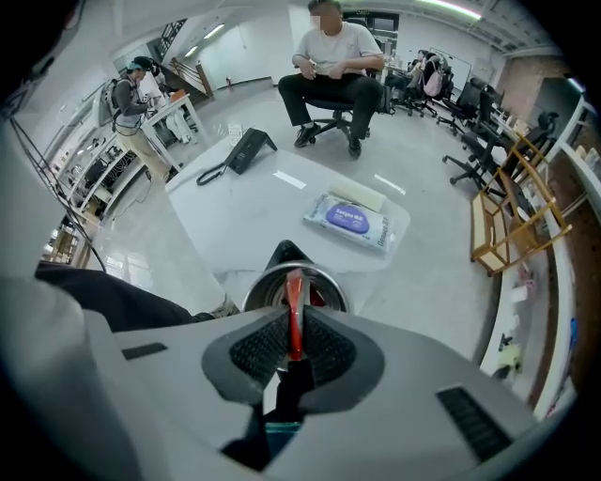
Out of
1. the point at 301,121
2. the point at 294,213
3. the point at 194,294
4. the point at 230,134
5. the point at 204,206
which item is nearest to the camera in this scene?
the point at 294,213

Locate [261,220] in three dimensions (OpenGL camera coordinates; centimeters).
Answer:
(-11.1, 5.0, -40.4)

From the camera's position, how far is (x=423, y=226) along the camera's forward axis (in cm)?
79.8

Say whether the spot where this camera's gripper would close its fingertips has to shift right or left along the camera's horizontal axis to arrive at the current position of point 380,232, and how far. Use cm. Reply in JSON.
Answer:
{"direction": "right", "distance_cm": 20.9}

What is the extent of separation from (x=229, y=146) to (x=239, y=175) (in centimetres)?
30.5

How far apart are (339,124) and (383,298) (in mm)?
1559

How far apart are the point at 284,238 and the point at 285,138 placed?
1510 mm

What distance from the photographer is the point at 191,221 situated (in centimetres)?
43.9

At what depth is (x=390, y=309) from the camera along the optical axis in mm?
644

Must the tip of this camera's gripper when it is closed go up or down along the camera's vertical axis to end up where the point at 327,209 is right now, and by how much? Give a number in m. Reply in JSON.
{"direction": "up", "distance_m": 0.129}

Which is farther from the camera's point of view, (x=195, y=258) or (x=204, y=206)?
(x=195, y=258)

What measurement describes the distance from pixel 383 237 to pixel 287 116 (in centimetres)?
230.9

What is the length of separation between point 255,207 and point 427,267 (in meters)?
1.017

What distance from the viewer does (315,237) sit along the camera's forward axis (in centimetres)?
36.0

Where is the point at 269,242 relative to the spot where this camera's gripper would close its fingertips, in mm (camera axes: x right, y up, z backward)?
(-71, 38, -263)

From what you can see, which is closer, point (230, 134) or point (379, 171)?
point (230, 134)

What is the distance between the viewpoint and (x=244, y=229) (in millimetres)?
397

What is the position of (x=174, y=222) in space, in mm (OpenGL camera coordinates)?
(-1254, 152, -1138)

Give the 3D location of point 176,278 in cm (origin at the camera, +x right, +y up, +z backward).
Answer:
(-100.4, -33.6, -91.0)

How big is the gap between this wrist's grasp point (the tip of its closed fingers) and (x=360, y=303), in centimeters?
25.4

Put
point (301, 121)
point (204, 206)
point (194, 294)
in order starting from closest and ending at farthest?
1. point (204, 206)
2. point (194, 294)
3. point (301, 121)

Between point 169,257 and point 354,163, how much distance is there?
5.990 ft

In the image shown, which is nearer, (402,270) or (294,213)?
(294,213)

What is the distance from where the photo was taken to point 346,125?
3.860ft

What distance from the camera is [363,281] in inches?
11.88

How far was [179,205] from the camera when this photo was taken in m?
0.484

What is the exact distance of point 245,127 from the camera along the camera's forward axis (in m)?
1.709
